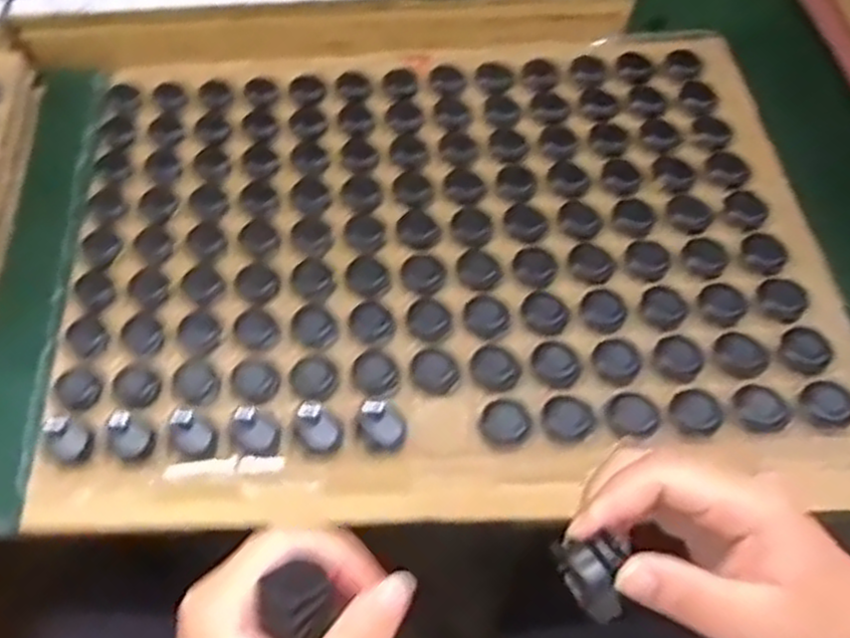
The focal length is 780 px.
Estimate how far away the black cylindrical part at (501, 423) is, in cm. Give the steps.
Opposite edges: (478, 423), (530, 423)
Real size ≈ 3.1 cm
Size in pixels = 530 - 478 = 52 px
Depth = focal length × real size / size in pixels = 780 × 3.1 / 52 = 46.5 cm
